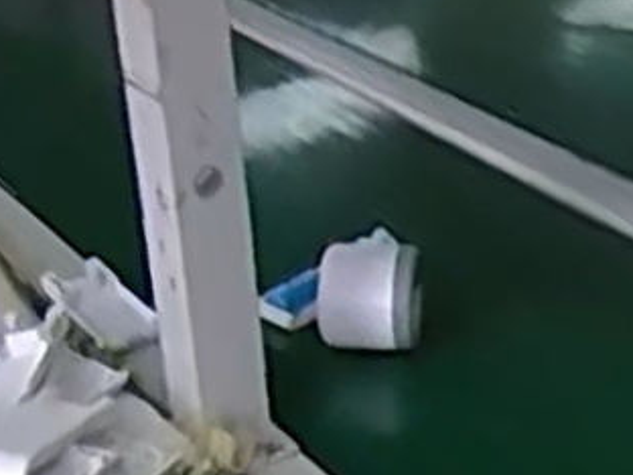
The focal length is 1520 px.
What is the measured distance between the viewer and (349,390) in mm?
930

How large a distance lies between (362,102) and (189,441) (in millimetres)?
957

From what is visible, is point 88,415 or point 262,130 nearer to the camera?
point 88,415

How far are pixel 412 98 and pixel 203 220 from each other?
100.2 centimetres

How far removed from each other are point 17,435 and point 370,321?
0.698 ft

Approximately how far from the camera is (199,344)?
2.482ft

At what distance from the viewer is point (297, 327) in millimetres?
896

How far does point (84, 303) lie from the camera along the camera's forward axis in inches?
38.88

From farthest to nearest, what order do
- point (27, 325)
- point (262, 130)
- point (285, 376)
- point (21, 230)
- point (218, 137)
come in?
1. point (262, 130)
2. point (21, 230)
3. point (285, 376)
4. point (27, 325)
5. point (218, 137)

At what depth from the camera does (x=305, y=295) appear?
0.903m

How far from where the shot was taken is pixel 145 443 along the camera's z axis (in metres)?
0.746

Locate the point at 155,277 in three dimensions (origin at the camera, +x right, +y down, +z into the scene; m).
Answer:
(-0.078, 0.019, 0.743)

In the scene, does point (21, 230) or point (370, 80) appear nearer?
point (21, 230)

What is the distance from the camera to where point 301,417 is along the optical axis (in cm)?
92.3

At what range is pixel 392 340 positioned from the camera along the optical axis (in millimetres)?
848

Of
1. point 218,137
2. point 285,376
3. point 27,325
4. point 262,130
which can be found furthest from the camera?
point 262,130

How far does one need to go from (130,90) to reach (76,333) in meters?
0.174

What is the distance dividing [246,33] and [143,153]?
758 mm

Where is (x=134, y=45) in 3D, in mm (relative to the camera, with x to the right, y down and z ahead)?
(-85, -90, 721)

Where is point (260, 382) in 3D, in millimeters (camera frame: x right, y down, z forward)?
(-28, 73, 771)

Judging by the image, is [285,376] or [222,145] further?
[285,376]

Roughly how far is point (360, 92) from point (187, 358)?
3.046ft

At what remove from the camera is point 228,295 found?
0.753 metres
